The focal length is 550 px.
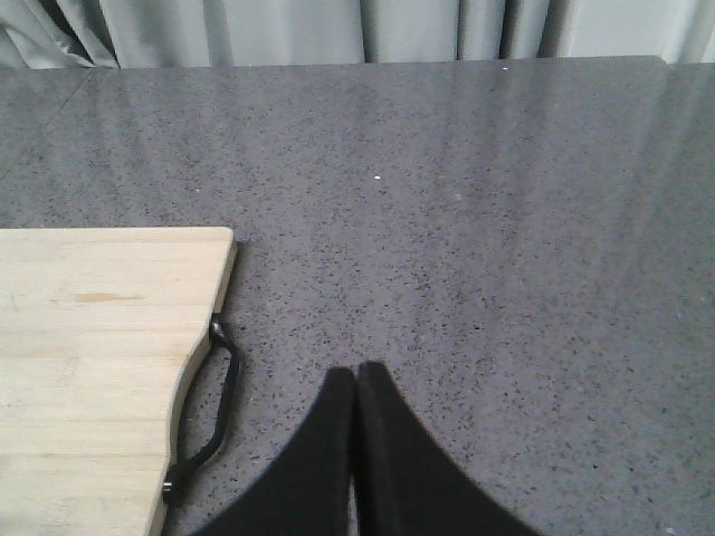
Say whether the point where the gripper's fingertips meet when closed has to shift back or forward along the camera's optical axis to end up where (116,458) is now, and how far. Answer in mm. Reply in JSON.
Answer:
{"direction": "forward", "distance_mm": 148}

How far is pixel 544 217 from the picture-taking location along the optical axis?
43.0 centimetres

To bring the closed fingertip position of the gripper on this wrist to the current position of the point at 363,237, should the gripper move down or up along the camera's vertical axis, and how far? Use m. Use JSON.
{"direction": "up", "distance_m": 0.046}

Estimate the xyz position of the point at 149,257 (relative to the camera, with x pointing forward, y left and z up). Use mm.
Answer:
(373, 144, -1)

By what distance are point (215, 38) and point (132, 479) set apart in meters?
0.545

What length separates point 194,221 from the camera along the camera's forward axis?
1.417 feet

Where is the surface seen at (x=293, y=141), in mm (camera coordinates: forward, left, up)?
(523, 65, 110)

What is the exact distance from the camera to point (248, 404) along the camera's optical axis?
1.009 ft

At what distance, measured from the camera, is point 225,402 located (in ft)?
0.964

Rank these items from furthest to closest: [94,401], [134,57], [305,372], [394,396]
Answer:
[134,57], [305,372], [94,401], [394,396]

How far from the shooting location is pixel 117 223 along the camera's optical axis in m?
0.431

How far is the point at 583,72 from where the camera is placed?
62.5cm

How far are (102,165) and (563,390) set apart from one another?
1.385ft

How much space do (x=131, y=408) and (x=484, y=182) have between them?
1.054ft

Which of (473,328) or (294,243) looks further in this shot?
(294,243)

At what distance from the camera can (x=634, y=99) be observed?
57.2 centimetres

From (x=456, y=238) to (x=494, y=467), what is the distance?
0.180 meters

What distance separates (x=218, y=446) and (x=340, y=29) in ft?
1.659

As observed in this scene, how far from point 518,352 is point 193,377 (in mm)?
194

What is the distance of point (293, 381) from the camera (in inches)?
12.54

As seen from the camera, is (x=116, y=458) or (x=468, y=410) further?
(x=468, y=410)

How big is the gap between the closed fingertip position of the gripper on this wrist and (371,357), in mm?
216

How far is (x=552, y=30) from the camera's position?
0.652 meters

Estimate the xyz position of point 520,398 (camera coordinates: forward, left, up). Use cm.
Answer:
(30.8, -8.9, -8.0)

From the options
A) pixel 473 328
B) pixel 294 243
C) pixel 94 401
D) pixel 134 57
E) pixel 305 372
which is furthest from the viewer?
pixel 134 57

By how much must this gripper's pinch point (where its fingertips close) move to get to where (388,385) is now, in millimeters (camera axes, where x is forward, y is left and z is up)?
(-14, -4, 7)

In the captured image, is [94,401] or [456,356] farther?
[456,356]
